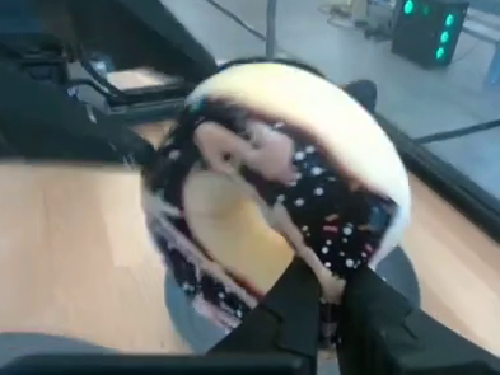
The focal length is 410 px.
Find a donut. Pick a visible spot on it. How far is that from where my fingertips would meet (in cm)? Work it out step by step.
Where the fingertips would meet: pixel (328, 281), depth ≈ 10.9 cm
Donut: pixel (276, 186), depth ≈ 8.7 cm
Ahead = object depth - fingertip depth = 8.7 - 10.9 = -2.2 cm
Right of the fingertips ≈ -1.3 cm
Down from the fingertips ≈ -2.4 cm
Straight-line distance = √(ahead² + right² + down²) = √((-2.2)² + (-1.3)² + (-2.4)²) = 3.5 cm
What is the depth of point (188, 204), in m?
0.10
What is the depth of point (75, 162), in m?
0.11
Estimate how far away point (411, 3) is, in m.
3.49
